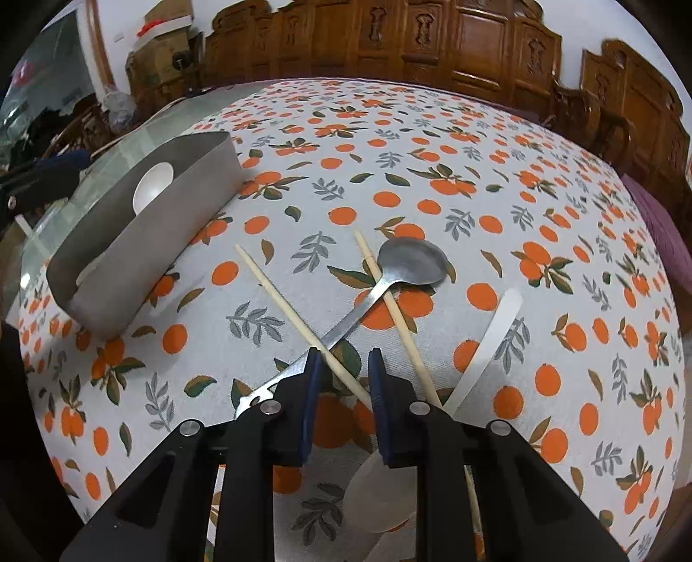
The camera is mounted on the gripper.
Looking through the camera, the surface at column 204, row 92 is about 119.7 centimetres away.
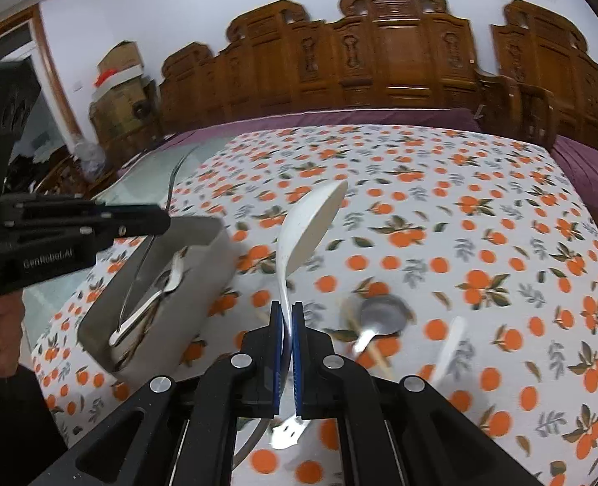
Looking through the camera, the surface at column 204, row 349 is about 22.4 centimetres away.
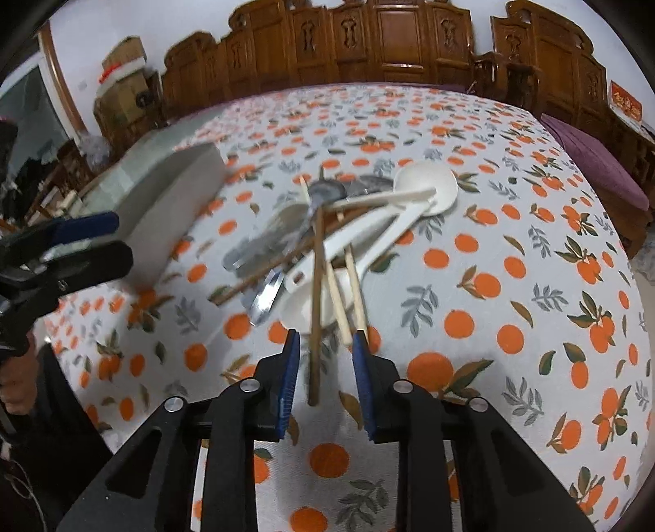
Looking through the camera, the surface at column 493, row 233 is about 17.8 centimetres away.
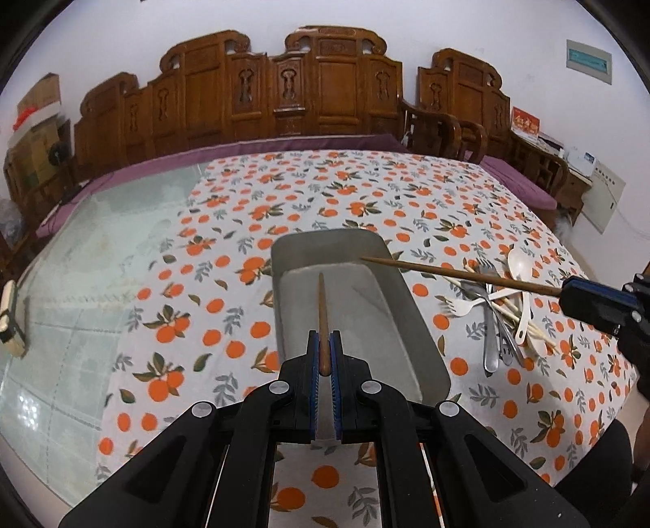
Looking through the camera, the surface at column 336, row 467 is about 15.7 centimetres away.
